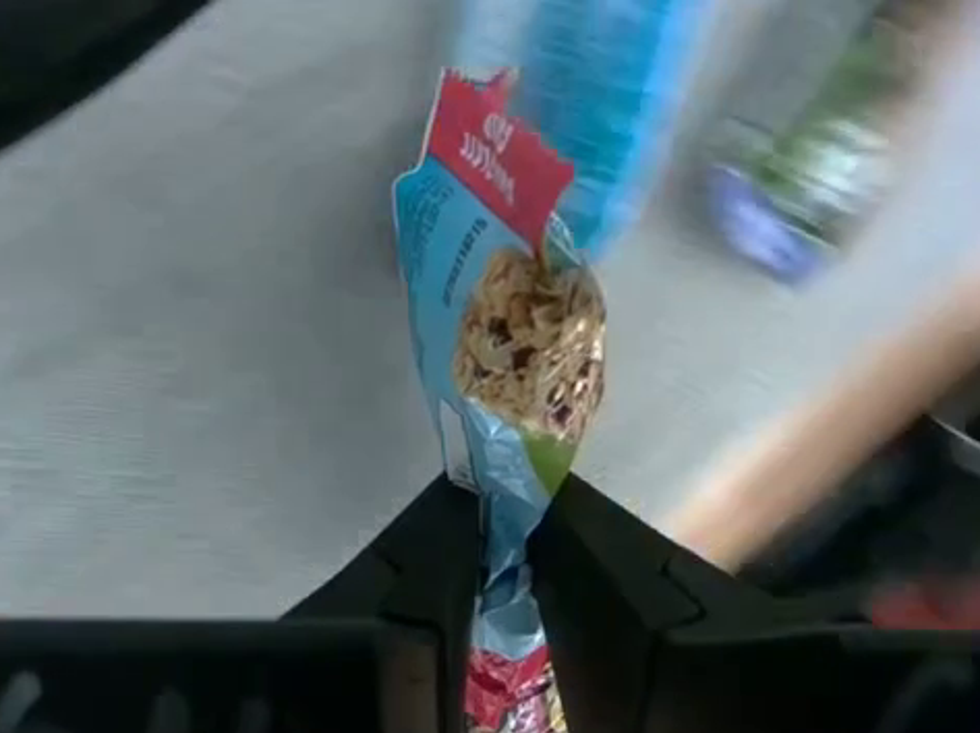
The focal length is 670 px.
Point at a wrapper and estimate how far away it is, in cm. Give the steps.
Position in the image: (508, 313)
Edge pixels: (433, 418), (601, 394)
Span in pixels = √((601 - 433)² + (418 - 394)²) = 170 px
Real span ≈ 2.2 cm
Depth = focal length · real span / span in pixels = 670 · 2.2 / 170 = 8.7 cm
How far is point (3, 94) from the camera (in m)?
0.08
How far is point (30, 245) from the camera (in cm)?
8.8
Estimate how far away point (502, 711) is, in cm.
10.1
